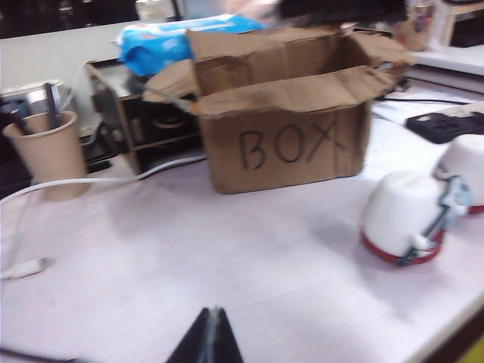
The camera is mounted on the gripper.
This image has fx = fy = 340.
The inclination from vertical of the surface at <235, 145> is 1 degree.
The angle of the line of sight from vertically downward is 58 degrees.
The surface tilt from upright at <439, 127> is 88 degrees.
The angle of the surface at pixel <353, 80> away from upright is 76 degrees.
